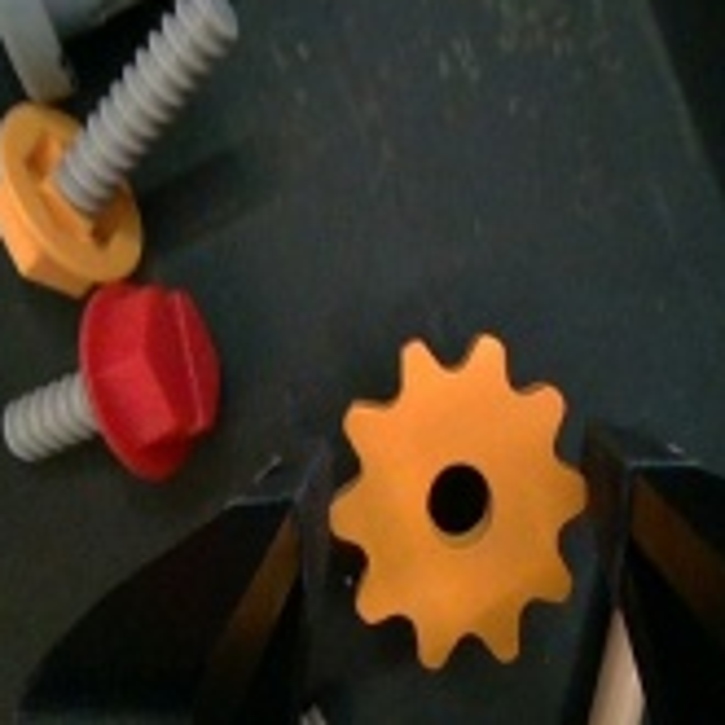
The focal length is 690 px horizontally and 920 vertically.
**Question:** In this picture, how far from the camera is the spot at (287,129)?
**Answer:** 16.6 cm

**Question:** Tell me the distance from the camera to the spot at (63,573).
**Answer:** 16.4 cm

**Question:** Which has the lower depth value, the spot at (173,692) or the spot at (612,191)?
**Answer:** The spot at (173,692)

